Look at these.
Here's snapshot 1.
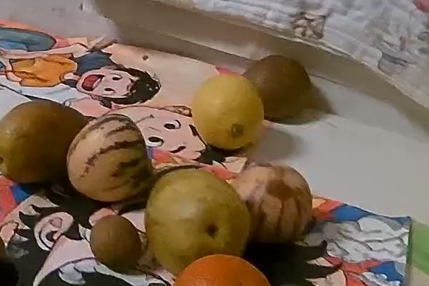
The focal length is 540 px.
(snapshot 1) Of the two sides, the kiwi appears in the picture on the right.
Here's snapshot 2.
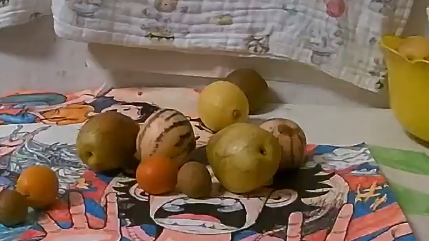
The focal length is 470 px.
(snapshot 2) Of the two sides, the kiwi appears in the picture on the left.
